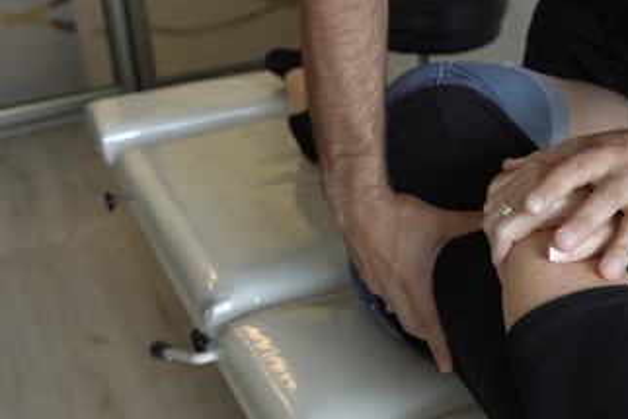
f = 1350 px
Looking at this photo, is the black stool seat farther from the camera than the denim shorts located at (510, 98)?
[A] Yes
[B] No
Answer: [A] Yes
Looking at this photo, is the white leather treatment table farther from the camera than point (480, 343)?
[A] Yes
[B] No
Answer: [A] Yes
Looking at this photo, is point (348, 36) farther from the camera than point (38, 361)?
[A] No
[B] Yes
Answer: [A] No
